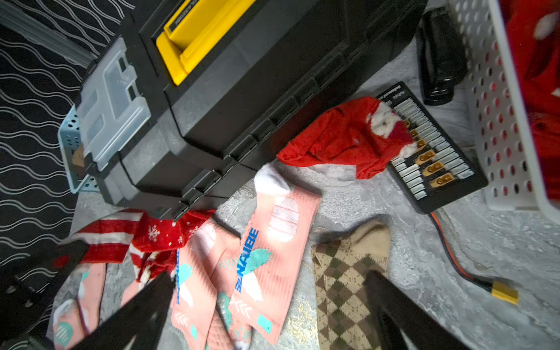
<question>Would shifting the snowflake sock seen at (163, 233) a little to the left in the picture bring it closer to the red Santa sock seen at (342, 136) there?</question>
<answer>no</answer>
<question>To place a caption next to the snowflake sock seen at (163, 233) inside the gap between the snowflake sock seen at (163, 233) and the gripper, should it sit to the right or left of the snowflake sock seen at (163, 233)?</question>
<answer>right</answer>
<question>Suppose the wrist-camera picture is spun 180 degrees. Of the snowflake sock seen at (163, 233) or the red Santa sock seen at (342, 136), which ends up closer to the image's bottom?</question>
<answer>the red Santa sock</answer>
